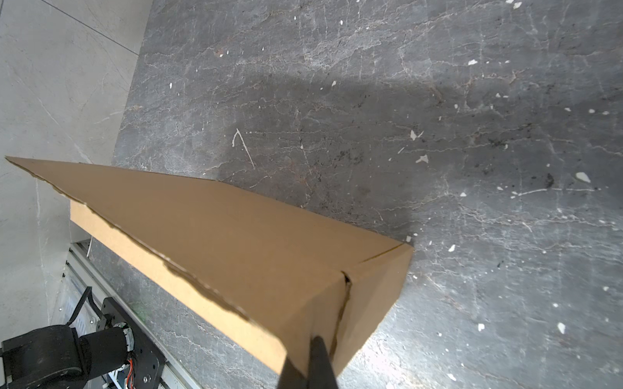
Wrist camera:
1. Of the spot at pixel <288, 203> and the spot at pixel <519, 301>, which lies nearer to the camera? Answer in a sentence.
Of the two, the spot at pixel <288, 203> and the spot at pixel <519, 301>, the one nearest the camera is the spot at pixel <519, 301>.
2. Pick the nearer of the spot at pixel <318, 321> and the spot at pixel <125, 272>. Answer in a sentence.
Between the spot at pixel <318, 321> and the spot at pixel <125, 272>, the one that comes first in depth is the spot at pixel <318, 321>.
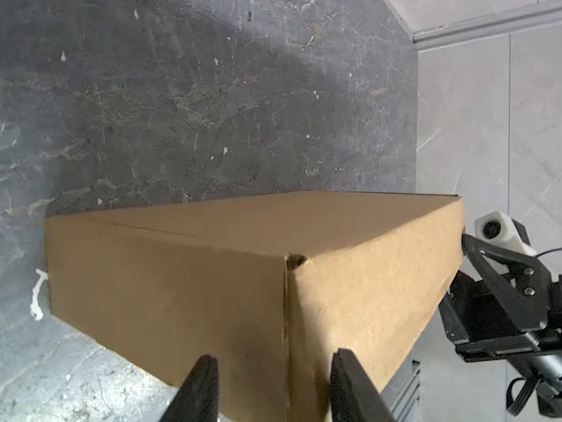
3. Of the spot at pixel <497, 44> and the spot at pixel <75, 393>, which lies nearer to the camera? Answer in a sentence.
Of the two, the spot at pixel <497, 44> and the spot at pixel <75, 393>, the one nearest the camera is the spot at pixel <75, 393>.
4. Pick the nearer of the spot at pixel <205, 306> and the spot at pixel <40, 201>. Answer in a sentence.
Between the spot at pixel <205, 306> and the spot at pixel <40, 201>, the one that comes first in depth is the spot at pixel <205, 306>.
